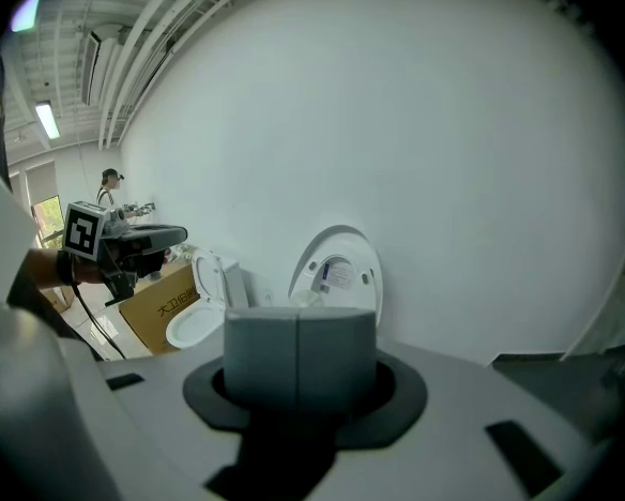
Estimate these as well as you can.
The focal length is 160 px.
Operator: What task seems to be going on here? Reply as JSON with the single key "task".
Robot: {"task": "using hand-held grippers around toilets with raised lids, possibly to record a demonstration"}
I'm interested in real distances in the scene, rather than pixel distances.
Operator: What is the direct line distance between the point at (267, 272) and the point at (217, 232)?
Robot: Approx. 48.2 cm
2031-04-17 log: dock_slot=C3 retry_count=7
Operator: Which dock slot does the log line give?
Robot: The log line gives dock slot C3.
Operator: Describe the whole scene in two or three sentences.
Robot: A fisheye camera looks out over a gripper toward a large white wall, with white toilets whose lids are raised. On the left, a hand holds another device with a black-and-white square marker, near a brown cardboard box with Chinese characters. Farther back, a person in a dark cap stands by the wall, under a ceiling with exposed pipes and bright lights.
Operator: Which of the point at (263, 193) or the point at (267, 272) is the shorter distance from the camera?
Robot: The point at (263, 193)
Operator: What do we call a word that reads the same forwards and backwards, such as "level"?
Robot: A word that reads the same in both directions is called a palindrome.
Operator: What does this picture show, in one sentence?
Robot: It is a wide-angle view past a gripper of a plain white wall, with white toilets standing near it and a person in a dark cap in the background.
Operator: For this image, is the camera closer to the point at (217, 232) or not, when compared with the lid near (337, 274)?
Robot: No
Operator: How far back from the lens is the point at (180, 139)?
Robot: Approx. 91.0 cm
